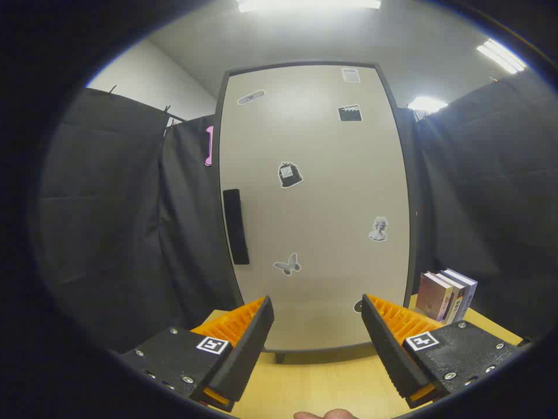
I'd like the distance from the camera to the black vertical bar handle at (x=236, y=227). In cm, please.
33.9 cm

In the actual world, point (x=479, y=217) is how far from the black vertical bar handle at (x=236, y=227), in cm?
91.4 cm

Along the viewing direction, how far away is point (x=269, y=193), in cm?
33.4 cm

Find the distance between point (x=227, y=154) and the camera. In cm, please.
34.5 cm

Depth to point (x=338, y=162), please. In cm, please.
31.1 cm

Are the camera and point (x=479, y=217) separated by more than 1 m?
No

